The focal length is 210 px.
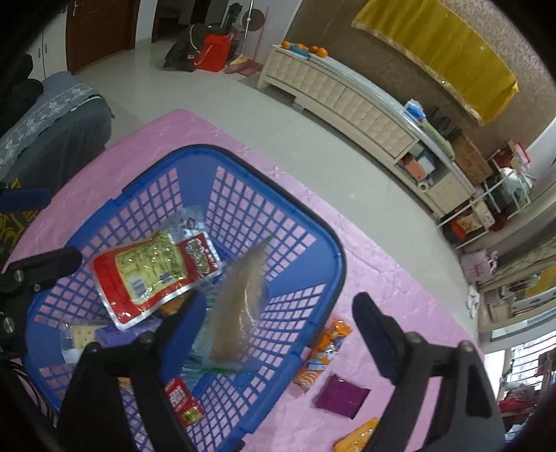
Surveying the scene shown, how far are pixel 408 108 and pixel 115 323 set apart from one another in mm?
1590

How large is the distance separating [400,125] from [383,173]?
14.58 inches

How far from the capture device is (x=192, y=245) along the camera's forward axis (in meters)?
0.210

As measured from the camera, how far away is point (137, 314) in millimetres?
152

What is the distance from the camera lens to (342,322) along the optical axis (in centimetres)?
25.3

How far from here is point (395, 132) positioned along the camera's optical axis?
3.576 feet

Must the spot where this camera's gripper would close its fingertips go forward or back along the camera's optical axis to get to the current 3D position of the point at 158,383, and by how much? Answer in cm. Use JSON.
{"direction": "back", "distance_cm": 8.2}

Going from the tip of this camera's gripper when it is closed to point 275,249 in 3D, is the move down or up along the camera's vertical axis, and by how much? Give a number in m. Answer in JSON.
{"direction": "up", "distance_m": 0.024}

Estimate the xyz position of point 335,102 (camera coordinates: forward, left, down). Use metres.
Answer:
(1.147, -0.375, -0.869)

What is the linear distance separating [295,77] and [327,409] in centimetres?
158.3

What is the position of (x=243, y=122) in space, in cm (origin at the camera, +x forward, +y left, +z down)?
(106.9, 19.6, -64.0)

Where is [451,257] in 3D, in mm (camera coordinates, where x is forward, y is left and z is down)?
(1245, -1355, 164)

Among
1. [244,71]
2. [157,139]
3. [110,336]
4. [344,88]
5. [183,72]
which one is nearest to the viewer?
[110,336]

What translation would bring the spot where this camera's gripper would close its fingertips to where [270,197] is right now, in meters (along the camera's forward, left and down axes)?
(0.048, 0.008, -0.069)

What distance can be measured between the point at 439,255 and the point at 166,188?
1.609 metres

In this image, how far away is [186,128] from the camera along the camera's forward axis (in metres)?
0.325

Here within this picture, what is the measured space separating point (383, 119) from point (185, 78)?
4.661 ft

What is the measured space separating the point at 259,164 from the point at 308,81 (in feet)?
3.964

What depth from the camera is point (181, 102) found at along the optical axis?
1008 mm

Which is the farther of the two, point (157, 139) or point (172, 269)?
point (157, 139)

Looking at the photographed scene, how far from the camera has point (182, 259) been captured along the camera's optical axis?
199 mm

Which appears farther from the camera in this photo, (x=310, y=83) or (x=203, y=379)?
(x=310, y=83)

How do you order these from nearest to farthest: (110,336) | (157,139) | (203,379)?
1. (110,336)
2. (203,379)
3. (157,139)

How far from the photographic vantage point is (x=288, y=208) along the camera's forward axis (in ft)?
0.575

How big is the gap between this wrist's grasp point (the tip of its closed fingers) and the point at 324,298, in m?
0.030

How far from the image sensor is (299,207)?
0.172 m

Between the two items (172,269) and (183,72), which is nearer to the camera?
(172,269)
